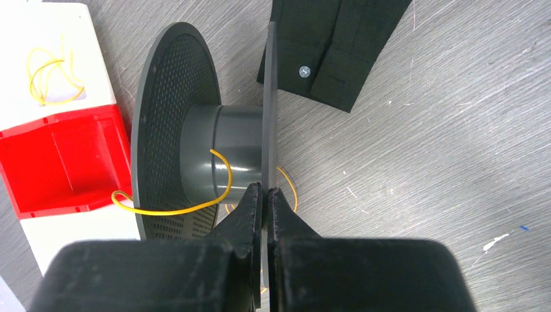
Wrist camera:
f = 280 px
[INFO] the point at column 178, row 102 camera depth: 18 cm
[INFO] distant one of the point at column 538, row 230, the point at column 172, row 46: the point at column 538, row 230
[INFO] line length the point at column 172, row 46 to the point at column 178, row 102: 3 cm
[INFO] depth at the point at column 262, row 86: 33 cm
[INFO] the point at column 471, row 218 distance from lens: 29 cm
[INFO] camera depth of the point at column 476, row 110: 26 cm
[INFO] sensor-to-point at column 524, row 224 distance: 27 cm
